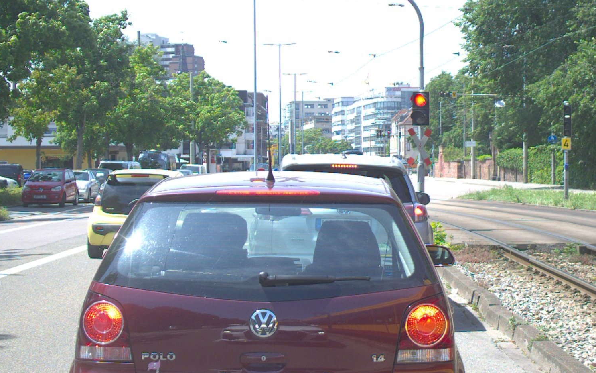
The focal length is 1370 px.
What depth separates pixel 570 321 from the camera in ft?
45.1

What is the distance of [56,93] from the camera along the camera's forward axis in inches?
2481

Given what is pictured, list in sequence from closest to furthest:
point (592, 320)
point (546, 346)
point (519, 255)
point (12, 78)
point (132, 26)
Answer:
point (546, 346), point (592, 320), point (519, 255), point (12, 78), point (132, 26)

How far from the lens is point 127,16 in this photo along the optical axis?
72.6 meters

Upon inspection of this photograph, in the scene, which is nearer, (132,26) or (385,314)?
(385,314)

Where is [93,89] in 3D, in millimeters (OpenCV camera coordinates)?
(-9346, -4401, 62974)

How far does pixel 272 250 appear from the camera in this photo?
16.8ft

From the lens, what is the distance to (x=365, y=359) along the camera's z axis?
5187 millimetres

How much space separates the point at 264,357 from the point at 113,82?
6650 centimetres

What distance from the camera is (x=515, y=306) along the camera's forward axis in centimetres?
1477

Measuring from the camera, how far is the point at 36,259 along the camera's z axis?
21.7 m

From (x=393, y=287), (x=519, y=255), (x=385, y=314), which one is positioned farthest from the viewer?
(x=519, y=255)

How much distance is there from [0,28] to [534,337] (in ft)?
125

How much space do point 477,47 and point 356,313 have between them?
73437mm

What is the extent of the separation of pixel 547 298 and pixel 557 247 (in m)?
8.36

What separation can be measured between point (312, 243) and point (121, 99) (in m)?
67.1

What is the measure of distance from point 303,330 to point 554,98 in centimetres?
6554

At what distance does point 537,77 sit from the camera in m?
75.3

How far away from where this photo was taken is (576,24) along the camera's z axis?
70928 millimetres

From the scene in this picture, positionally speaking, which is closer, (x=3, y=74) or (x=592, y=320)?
(x=592, y=320)

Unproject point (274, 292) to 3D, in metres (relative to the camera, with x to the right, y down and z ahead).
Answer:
(-0.09, 0.40, 5.19)

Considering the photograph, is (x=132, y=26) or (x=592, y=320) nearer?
(x=592, y=320)

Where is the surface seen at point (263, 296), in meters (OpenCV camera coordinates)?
(-0.13, 0.41, 5.14)
